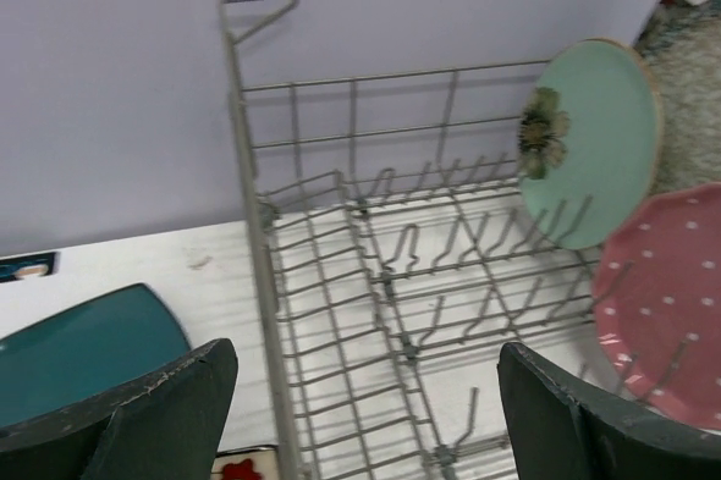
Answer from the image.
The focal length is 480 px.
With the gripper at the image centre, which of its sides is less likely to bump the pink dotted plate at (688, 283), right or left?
left
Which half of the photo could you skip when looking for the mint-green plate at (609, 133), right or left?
left
